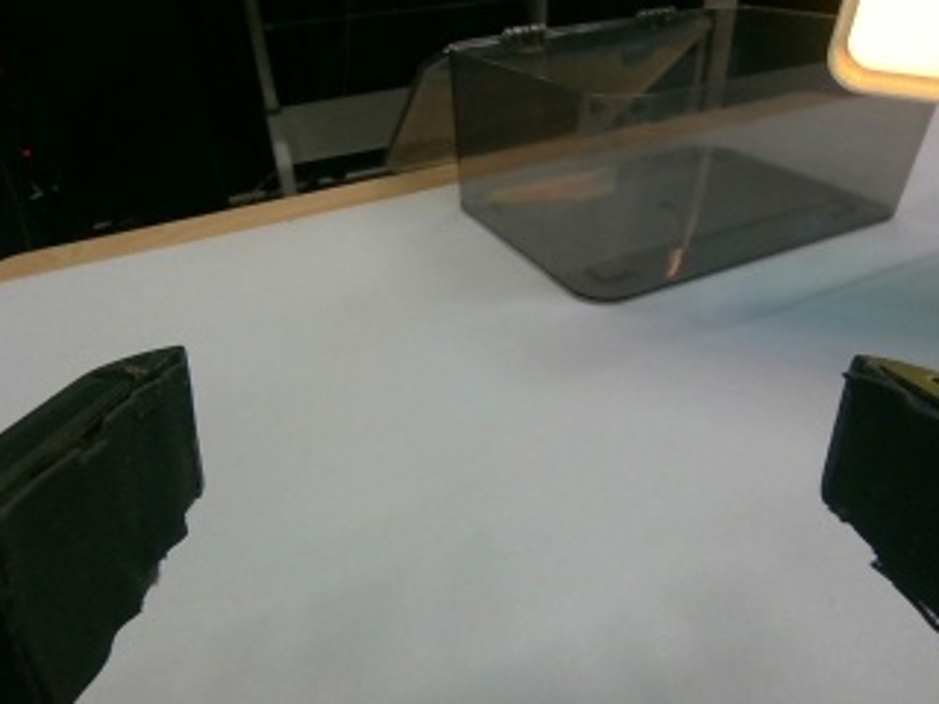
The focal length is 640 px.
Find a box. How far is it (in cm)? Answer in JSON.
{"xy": [673, 154], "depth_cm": 27.5}
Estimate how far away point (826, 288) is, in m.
0.313
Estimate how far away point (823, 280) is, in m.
0.320
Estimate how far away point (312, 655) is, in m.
0.169
